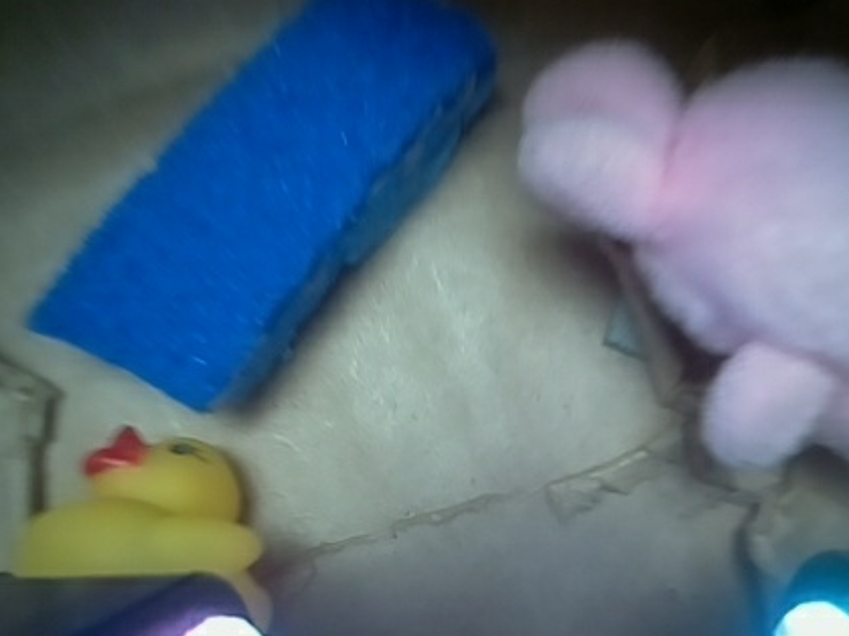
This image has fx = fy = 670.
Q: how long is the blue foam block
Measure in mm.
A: 69 mm
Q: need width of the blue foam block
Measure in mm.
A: 31 mm
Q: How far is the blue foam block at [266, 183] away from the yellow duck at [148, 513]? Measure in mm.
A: 47 mm
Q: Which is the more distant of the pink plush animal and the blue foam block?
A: the blue foam block
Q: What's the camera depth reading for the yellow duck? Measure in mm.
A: 83 mm
